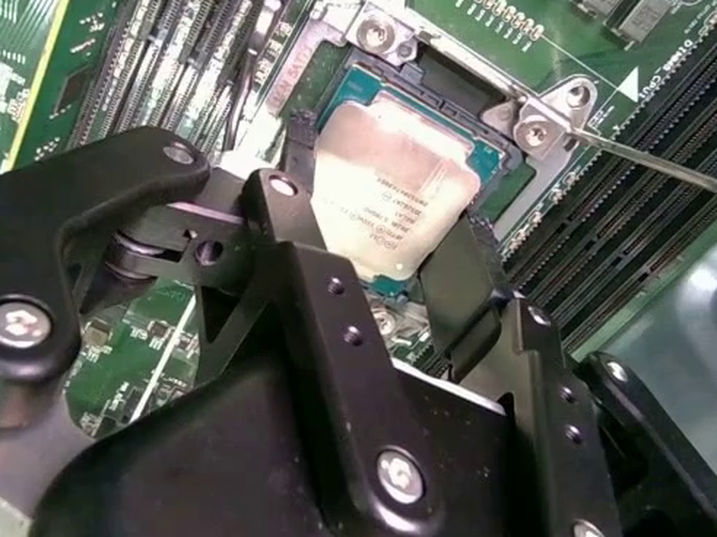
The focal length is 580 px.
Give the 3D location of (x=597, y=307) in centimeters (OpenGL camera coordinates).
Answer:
(7.2, -1.1, -17.7)

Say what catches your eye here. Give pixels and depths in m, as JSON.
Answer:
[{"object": "thin socket lever", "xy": [687, 172], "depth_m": 0.109}, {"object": "black motherboard socket", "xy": [456, 108], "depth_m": 0.142}, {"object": "cpu", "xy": [386, 188], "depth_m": 0.147}]

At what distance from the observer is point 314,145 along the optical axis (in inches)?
5.51

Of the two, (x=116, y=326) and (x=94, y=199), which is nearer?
(x=94, y=199)

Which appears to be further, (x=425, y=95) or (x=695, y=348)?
(x=695, y=348)

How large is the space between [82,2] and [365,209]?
7.9 centimetres

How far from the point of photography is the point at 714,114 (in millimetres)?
144

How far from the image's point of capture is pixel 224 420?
6.6 cm

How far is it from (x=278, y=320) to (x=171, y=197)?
30 mm

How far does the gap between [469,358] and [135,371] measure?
0.12 metres

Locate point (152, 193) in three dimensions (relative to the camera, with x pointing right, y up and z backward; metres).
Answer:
(-0.034, 0.012, -0.092)

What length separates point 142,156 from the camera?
0.10 meters

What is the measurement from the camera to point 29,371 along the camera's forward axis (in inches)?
2.30

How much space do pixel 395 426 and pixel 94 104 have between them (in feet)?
0.38

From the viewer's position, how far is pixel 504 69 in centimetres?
13.9

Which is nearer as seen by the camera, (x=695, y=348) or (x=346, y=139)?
(x=346, y=139)

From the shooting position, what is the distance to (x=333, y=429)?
0.07m

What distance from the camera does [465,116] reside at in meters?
0.14
